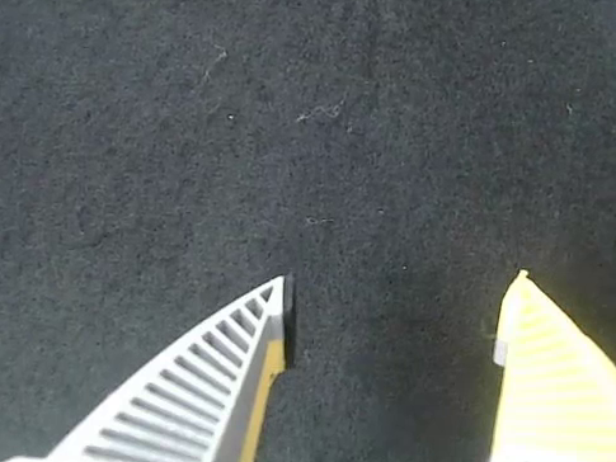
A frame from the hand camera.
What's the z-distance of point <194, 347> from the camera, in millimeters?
107 mm
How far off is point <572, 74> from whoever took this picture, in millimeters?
186 mm
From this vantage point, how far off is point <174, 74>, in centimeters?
19.5 cm
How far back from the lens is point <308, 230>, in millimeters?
181 mm
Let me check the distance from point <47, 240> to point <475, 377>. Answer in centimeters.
13.8 cm
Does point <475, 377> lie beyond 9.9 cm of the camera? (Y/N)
Y
